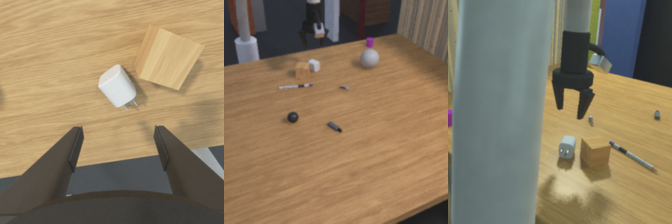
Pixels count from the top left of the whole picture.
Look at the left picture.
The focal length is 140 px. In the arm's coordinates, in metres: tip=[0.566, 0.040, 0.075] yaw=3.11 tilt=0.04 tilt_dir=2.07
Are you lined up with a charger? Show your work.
Charger: pixel (117, 87)
Spot straight below the gripper: (117, 93)
Offset right in the picture ≈ 0.001 m
Offset up in the picture ≈ 0.008 m
Picture right, in the arm's axes = (cos(yaw), sin(yaw)) = (cos(3.11), sin(3.11)) = (-1.000, 0.032)
Picture up, in the arm's axes = (-sin(yaw), cos(yaw)) = (-0.032, -1.000)
Move = offset right · picture right + offset up · picture up = 0.001 · (-1.000, 0.032) + 0.008 · (-0.032, -1.000) = (-0.001, -0.008) m
Goal = tip + move = (0.566, 0.040) + (-0.001, -0.008) = (0.565, 0.032) m
Distance to move = √((-0.001)² + (-0.008)²) = 0.008 m
Lined up (within 0.02 m)? 0.008 < 0.02, so yes
